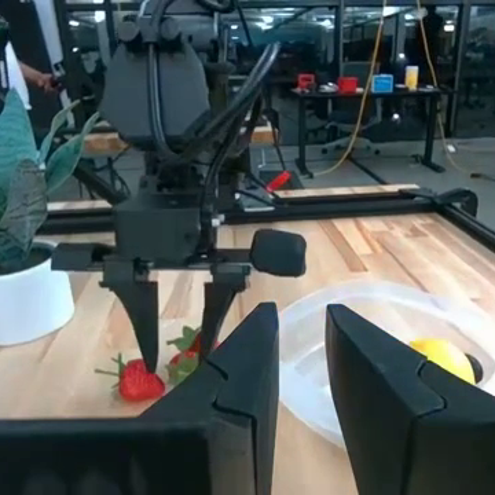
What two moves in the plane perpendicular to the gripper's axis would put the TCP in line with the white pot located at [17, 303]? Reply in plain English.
To line the gripper up with the white pot located at [17, 303] in its own frame, it should move 25.1 cm left and 14.2 cm down.
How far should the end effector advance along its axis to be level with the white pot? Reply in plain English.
For the fingertips to be even with the white pot, the arm must advance 27.8 cm.
